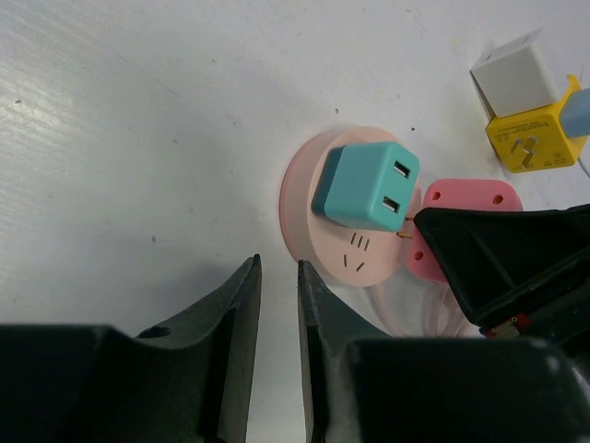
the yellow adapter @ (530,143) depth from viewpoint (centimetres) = 32.4
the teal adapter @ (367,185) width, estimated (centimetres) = 4.9
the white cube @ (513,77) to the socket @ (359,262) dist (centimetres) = 22.2
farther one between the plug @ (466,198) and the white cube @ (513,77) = white cube
